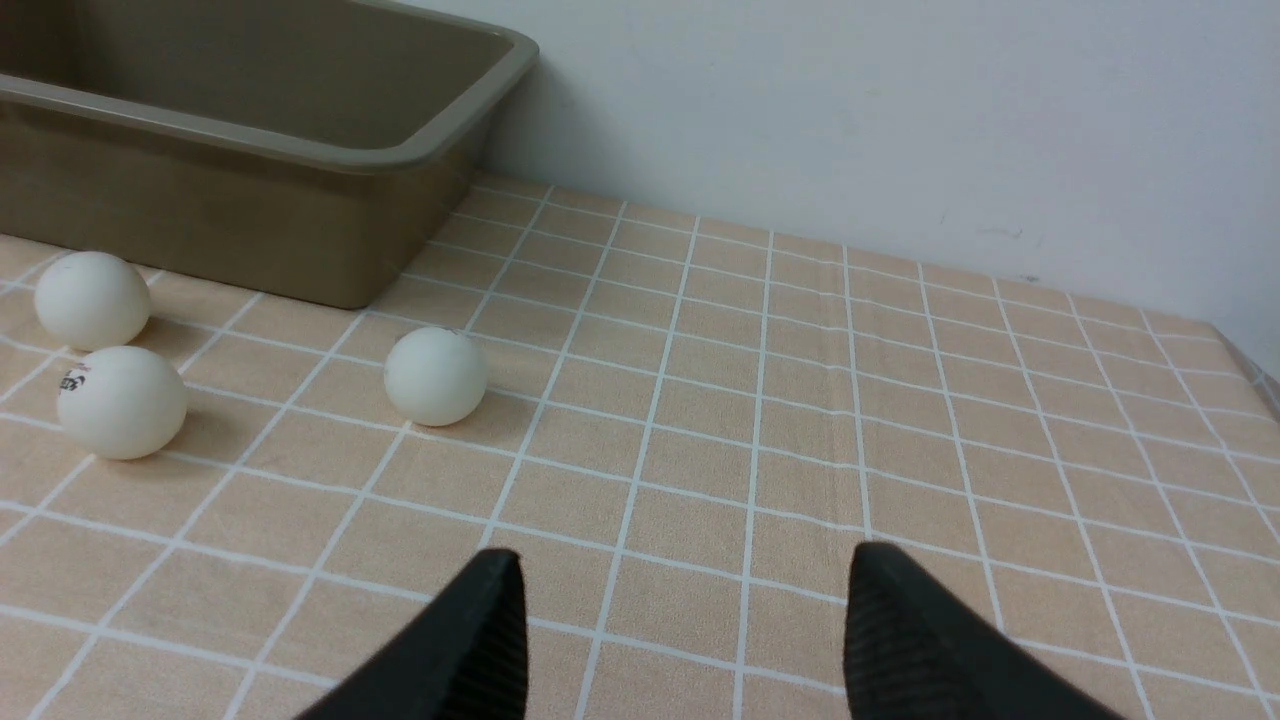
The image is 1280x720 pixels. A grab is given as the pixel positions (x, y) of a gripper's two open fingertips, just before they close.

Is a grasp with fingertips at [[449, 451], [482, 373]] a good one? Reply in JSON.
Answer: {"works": true}

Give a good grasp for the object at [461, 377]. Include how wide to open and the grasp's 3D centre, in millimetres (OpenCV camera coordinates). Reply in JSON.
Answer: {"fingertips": [[370, 410], [495, 395]], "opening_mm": 51, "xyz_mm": [-91, 11, 369]}

